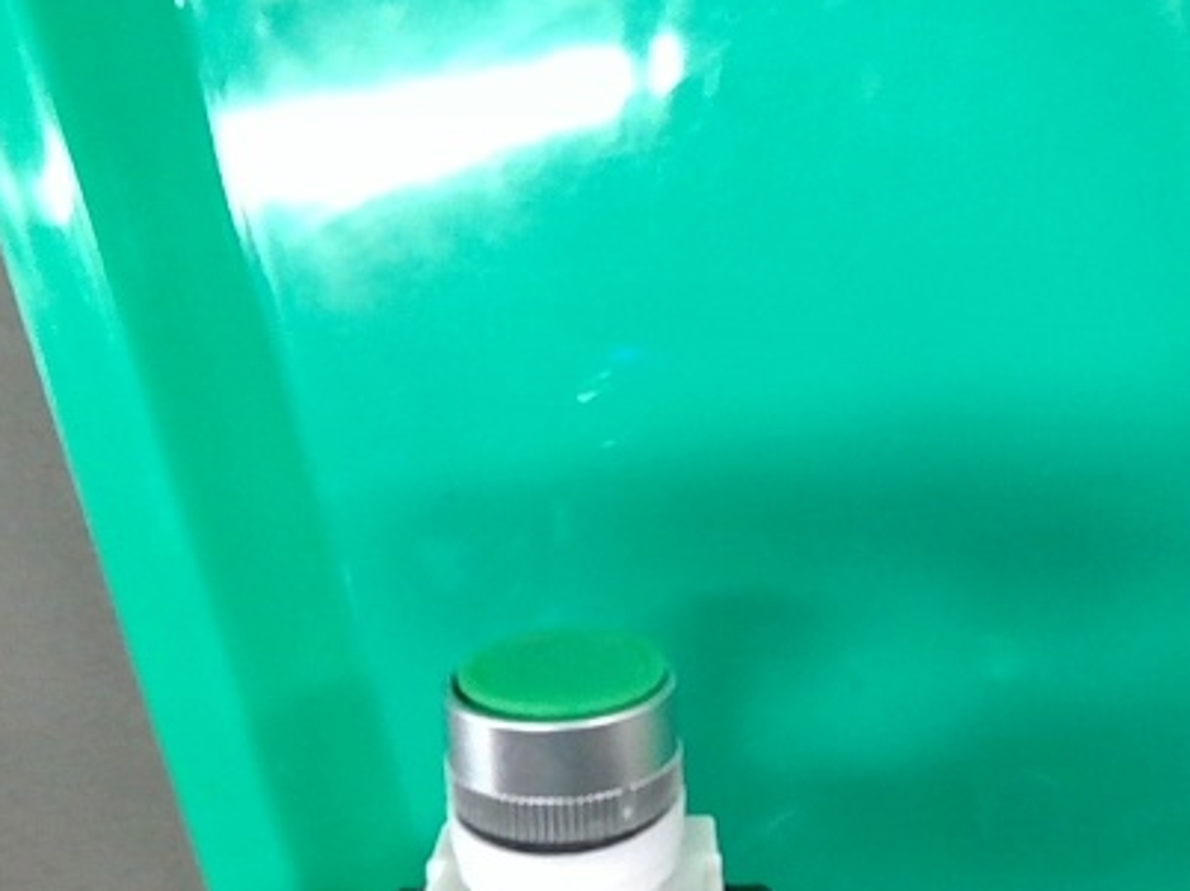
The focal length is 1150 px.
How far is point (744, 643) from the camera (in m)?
0.198
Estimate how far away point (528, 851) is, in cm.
13.0
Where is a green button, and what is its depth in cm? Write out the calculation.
Position in the image: (552, 673)
Edges: (457, 676), (667, 676)
Size in the image = 667 - 457 = 210 px
Real size: about 2.5 cm
Distance from the camera = focal length * real size / size in the image = 1150 * 2.5 / 210 = 13.7 cm
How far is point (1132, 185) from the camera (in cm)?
18.1
